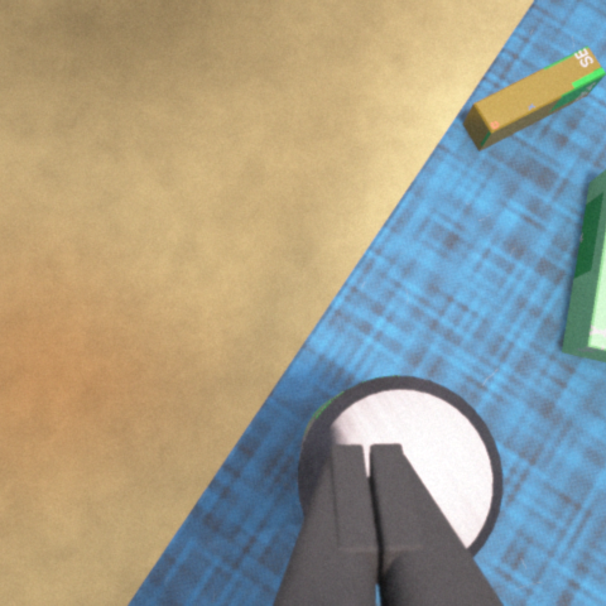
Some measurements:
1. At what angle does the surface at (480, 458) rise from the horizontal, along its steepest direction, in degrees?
1 deg.
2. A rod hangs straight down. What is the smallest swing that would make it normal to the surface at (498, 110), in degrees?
0 deg.
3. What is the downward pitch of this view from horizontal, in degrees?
80 deg.
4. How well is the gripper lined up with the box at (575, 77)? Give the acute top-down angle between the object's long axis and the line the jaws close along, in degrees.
27 deg.
